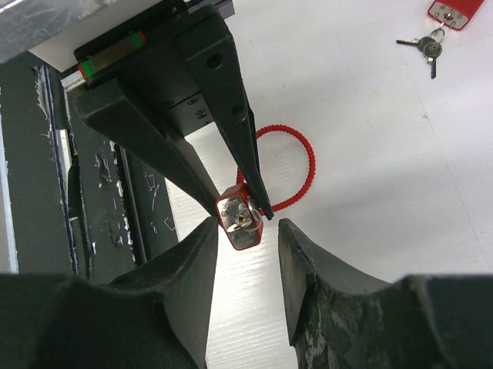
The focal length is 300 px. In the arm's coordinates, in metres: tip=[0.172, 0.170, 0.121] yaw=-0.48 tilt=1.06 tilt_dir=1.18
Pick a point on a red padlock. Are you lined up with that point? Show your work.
Red padlock: at (240, 223)
Going straight down, the gripper lands at: (253, 227)
Gap right in the picture ≈ -0.007 m
Gap up in the picture ≈ 0.002 m
Picture right, in the arm's axes = (cos(yaw), sin(yaw)) = (cos(-0.48), sin(-0.48)) = (0.887, -0.462)
Picture up, in the arm's axes = (-sin(yaw), cos(yaw)) = (0.462, 0.887)
Move = gap right * picture right + gap up * picture up = -0.007 * (0.887, -0.462) + 0.002 * (0.462, 0.887) = (-0.005, 0.005) m
Target = tip + move = (0.172, 0.170) + (-0.005, 0.005) = (0.167, 0.175) m
Length of the move = sqrt((-0.005)^2 + 0.005^2) = 0.007 m
Lined up (within 0.02 m)? 0.007 < 0.02, so yes
